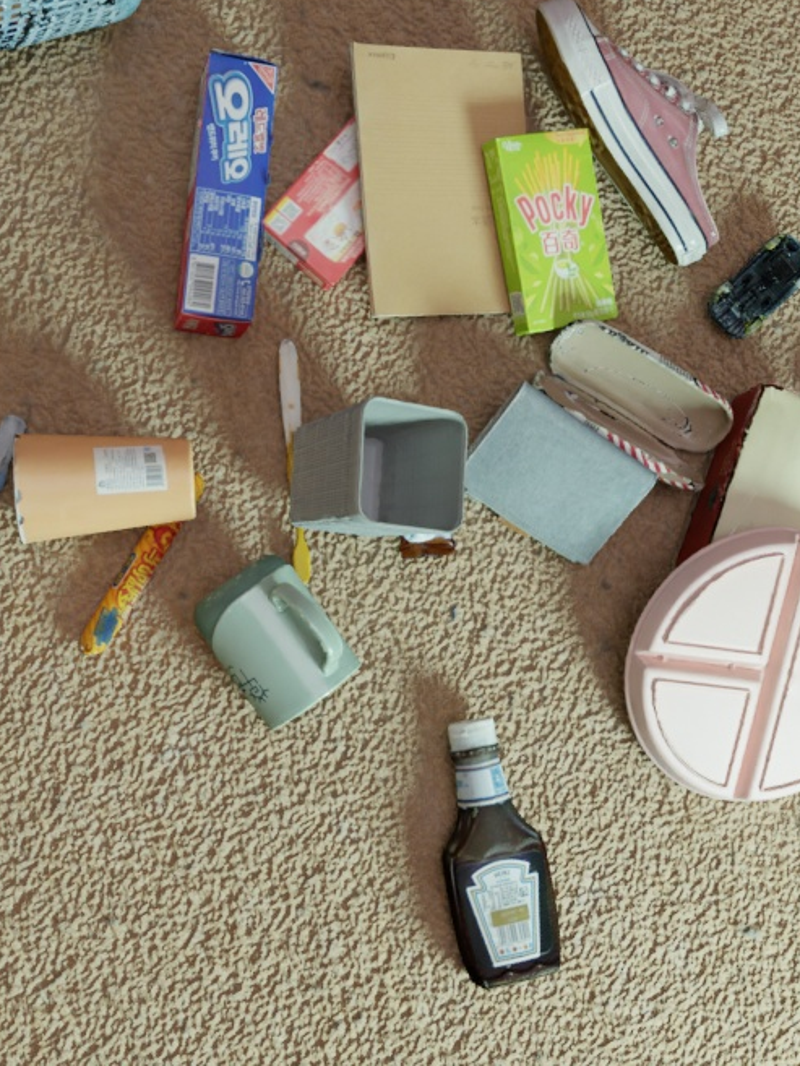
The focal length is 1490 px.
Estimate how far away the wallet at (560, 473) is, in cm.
116.1
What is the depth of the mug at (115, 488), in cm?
105.7
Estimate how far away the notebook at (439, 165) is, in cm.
117.6
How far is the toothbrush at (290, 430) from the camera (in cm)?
113.7
